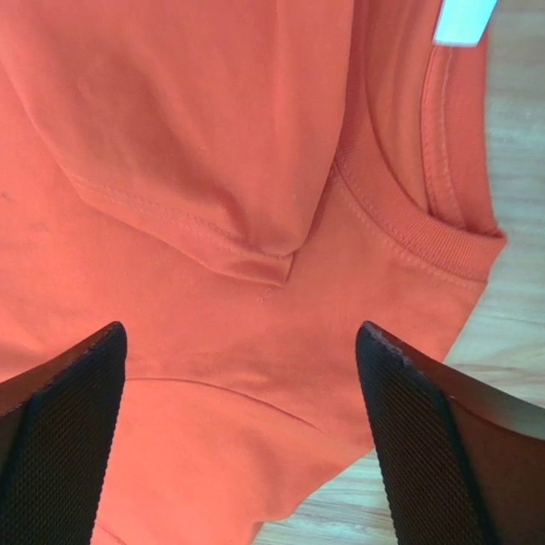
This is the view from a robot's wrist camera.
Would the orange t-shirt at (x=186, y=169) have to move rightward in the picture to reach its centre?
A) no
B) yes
B
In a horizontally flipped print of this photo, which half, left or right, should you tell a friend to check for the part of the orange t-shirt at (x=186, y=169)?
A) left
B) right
B
